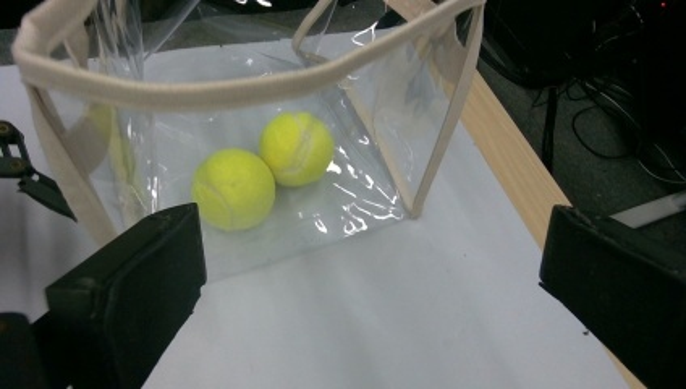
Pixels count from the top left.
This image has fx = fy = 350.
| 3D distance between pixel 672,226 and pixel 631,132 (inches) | 17 |
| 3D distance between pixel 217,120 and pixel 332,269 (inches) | 8 |
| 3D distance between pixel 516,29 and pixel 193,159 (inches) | 61 |
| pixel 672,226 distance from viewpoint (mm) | 1269 |
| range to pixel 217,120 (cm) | 36 |
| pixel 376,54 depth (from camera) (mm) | 142 |
